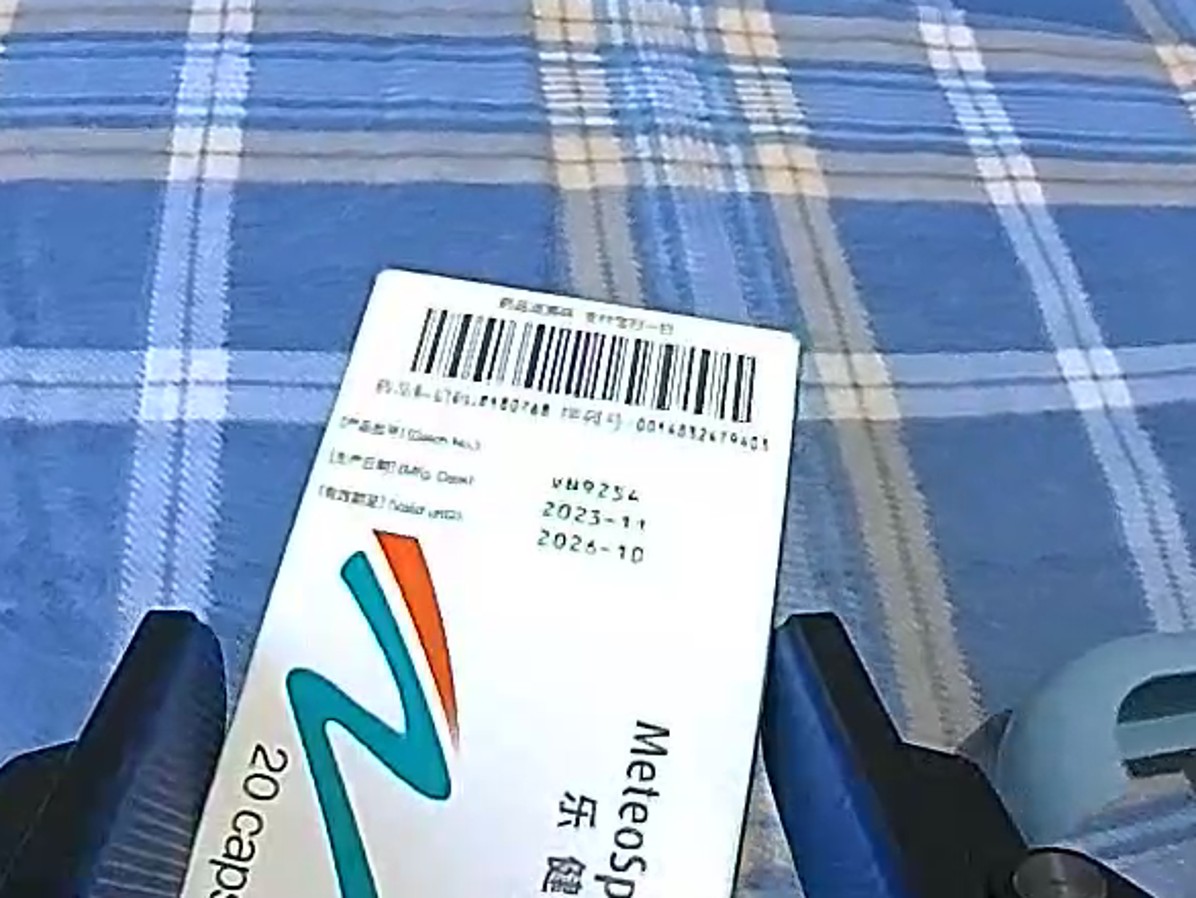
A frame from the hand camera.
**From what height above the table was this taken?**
Roughly 0.149 metres

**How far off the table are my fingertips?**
Roughly 0.026 metres

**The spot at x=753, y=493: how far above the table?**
Roughly 0.044 metres

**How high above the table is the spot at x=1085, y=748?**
Roughly 0.025 metres

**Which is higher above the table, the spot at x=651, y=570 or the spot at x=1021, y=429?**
The spot at x=651, y=570

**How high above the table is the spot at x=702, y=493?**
Roughly 0.044 metres

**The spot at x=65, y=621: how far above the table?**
Roughly 0.000 metres

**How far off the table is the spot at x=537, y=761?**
Roughly 0.041 metres

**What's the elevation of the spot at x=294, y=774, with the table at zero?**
Roughly 0.037 metres

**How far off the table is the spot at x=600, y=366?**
Roughly 0.044 metres

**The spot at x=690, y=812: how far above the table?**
Roughly 0.042 metres

